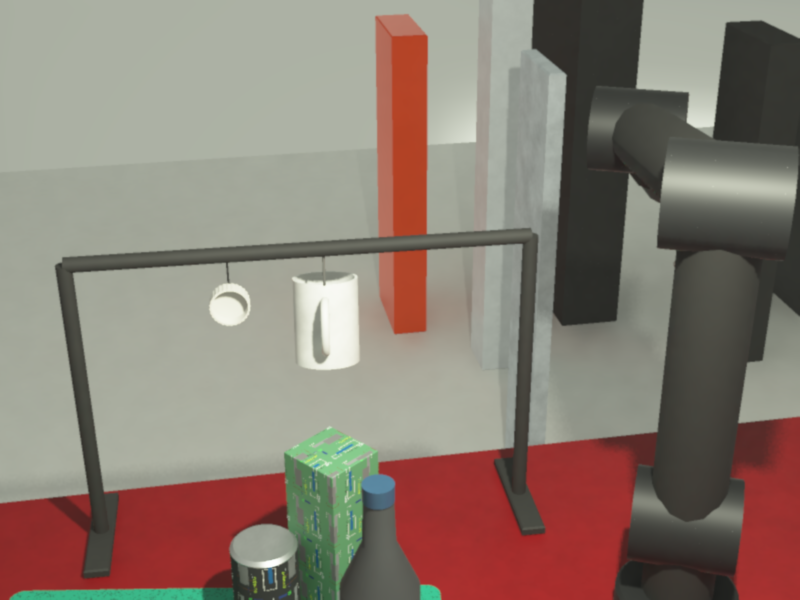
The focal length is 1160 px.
How far away from the viewer does the cap near (229, 304) sit? [metres] Number only. Answer: 1.34
How far is the mug near (326, 320) from me, looking through this camera? [metres] Number only. Answer: 1.32
is point (435, 597) further away than 2 metres from cam
Reply YES or NO. Answer: NO
What's the 3D distance the cap near (229, 304) to the mug near (326, 320)? [metres] Number only. Answer: 0.12
Assess if point (299, 467) is at a larger distance from the camera than point (622, 182). Reply YES or NO. Answer: NO
What's the z-distance of point (711, 586) from the camera? [metres] Number only. Answer: 1.28
